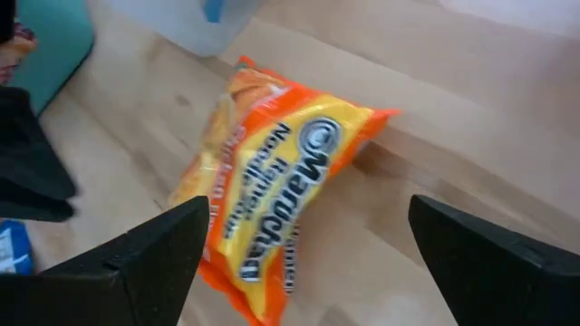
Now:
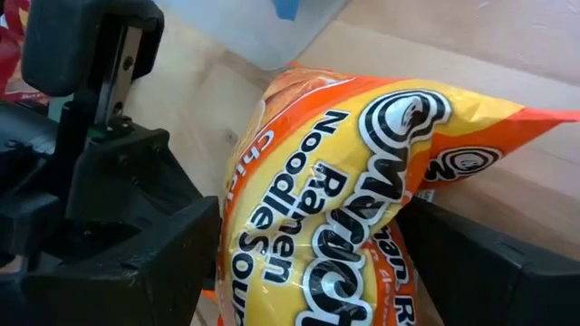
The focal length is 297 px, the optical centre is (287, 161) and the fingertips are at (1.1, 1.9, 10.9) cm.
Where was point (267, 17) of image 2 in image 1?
[197, 18]
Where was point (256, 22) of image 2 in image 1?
[189, 20]
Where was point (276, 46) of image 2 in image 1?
[208, 39]
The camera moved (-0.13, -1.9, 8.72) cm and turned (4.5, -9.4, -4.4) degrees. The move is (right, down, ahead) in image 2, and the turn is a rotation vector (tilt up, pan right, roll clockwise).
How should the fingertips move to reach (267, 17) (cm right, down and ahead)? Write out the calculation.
Same point in image 1: (197, 18)
Lens distortion: small
Without the rotation = (197, 18) rotated by (-4.5, 9.4, 4.4) degrees = (260, 46)
Shift in y = 46 - 17 = 29 px
Pixels from centre = 46 - 161 = -115 px
Depth = (focal length * move down - pixels from centre * move ahead) / shift = (297 * (-1.9) - (-115) * 8.72) / 29 = (-564.3 - (-1002.8)) / 29 = 438.5 / 29 = 15.1 cm
Right of the camera = (x - centre x) * depth / focal length = (267 - 287) * 15.1 / 297 = -1.0 cm
Down from the camera = (y - centre y) * depth / focal length = (17 - 161) * 15.1 / 297 = -7.3 cm
Offset = (right, down, depth) - fingertips = (-1.0, -7.3, 15.1) - (1.1, 1.9, 10.9) = (-2.1, -9.2, 4.2) cm
Between the fingers? no
